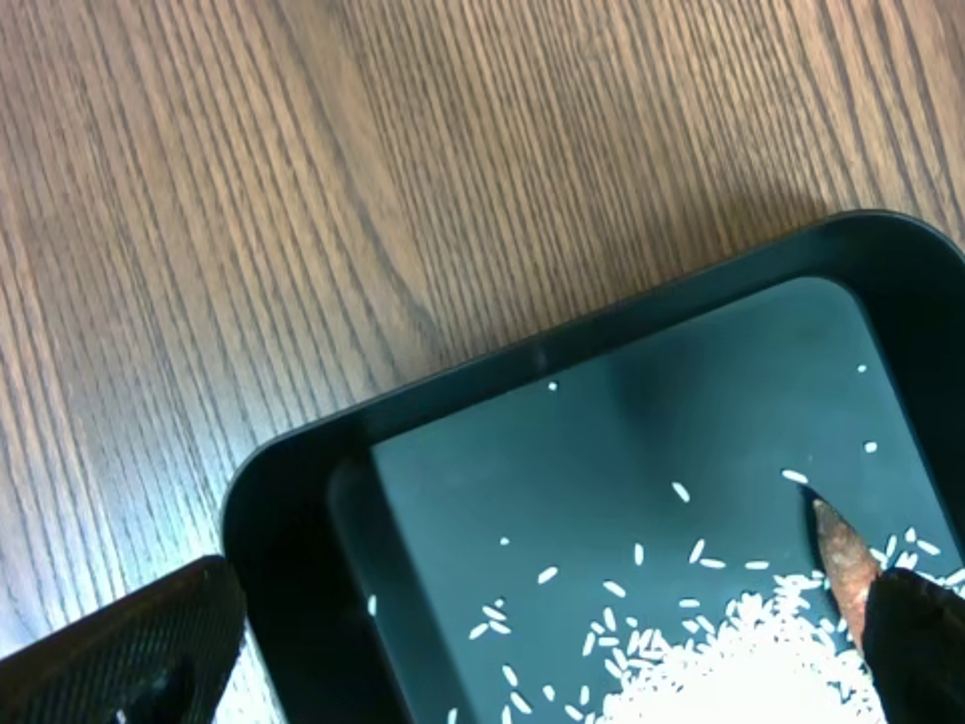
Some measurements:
[request] How much reach is still needed along the approach axis to get level with the black tray near (861,290)?
[reply] Around 100 millimeters
[request] Report the horizontal and vertical correction that brings the gripper in line with the black tray near (861,290).
[reply] 85 millimeters right and 11 millimeters up
